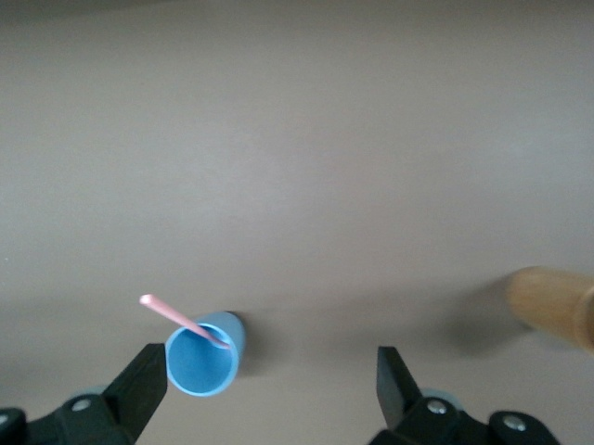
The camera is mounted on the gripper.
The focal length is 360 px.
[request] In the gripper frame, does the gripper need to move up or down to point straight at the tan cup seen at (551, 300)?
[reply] For pointing at the tan cup seen at (551, 300), the required vertical shift in the gripper frame is down.
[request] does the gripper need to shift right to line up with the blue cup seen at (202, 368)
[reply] No.
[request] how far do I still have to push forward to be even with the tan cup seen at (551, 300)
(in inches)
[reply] Projected onto the approach axis, the distance from the fingertips to the tan cup seen at (551, 300) comes to 8.8in.
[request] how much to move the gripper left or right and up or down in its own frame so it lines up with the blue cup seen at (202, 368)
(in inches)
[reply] To center the blue cup seen at (202, 368) on the tool axis, the gripper moves 3.9in left and 5.4in down.
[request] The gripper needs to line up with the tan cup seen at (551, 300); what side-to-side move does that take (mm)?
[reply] The horizontal offset in the image from the tool tip to the tan cup seen at (551, 300) is 294mm right.
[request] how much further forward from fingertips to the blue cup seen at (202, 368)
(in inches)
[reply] Only counting the approach direction, the blue cup seen at (202, 368) is forward of the fingertip plane by 9.3in.
